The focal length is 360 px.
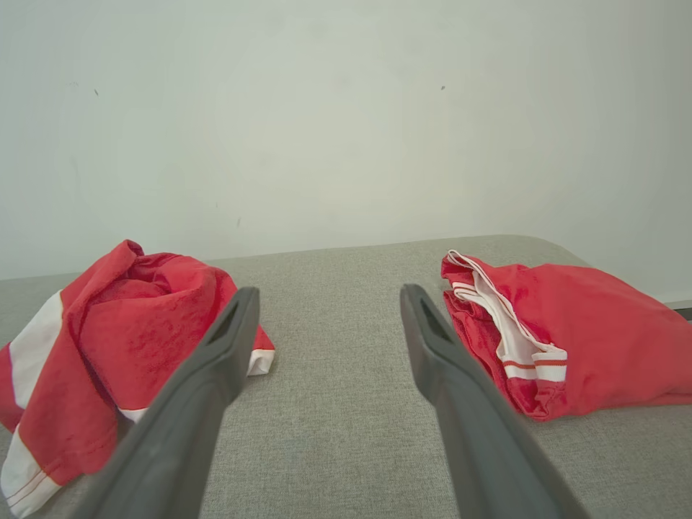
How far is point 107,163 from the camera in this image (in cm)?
63.9

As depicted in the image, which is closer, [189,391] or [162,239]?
[189,391]

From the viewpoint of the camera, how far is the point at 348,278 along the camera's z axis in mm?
417

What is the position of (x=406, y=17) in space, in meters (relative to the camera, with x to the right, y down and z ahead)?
(0.095, -0.379, 0.580)

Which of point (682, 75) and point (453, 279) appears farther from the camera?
point (682, 75)

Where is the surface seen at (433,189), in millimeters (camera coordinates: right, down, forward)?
(165, -131, 684)

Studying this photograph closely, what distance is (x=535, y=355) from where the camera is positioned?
228mm

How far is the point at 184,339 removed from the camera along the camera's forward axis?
0.834ft

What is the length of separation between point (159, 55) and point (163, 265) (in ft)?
1.525

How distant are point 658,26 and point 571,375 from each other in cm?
70.2

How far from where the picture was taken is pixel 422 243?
0.517 m

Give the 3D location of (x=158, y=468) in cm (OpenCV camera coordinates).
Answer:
(-3.2, 3.6, 5.7)

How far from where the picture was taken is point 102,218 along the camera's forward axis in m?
0.675

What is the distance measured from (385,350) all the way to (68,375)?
223mm

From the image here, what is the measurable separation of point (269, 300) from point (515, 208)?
546mm

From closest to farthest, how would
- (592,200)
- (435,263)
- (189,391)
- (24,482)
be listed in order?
(189,391) < (24,482) < (435,263) < (592,200)

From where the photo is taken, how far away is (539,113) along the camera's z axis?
641 millimetres

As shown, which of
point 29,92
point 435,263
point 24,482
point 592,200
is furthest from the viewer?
point 592,200

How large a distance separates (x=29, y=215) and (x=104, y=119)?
0.253 m

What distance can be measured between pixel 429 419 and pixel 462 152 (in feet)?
1.784

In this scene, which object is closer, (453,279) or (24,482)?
(24,482)

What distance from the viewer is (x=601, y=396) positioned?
0.737 feet

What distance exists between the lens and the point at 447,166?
2.197ft
